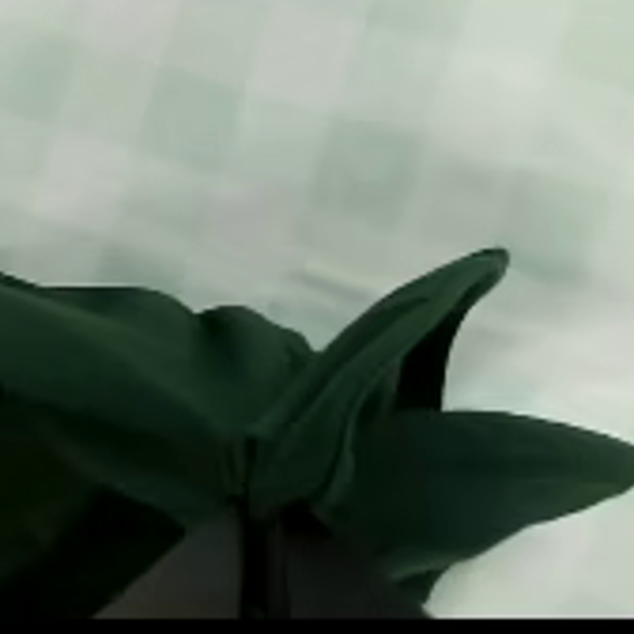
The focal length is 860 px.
Report the depth value at the point at (209, 239). I need it in centimeters. Round it.
Roughly 38 centimetres.
Range to the point at (450, 84)? I need it in centimeters. Round it.
Roughly 37 centimetres.
the depth at the point at (571, 20)? I need it in centimeters. Round it.
Roughly 36 centimetres.
